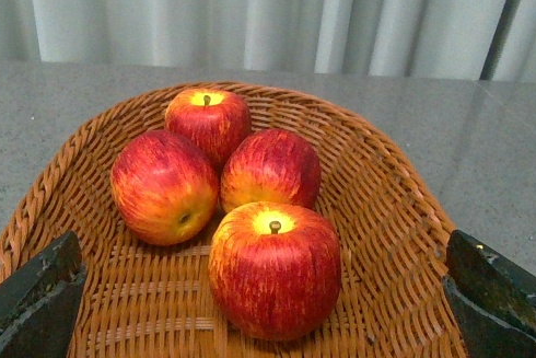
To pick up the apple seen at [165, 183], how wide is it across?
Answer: From the image, the width of the apple seen at [165, 183] is estimated at 6.6cm.
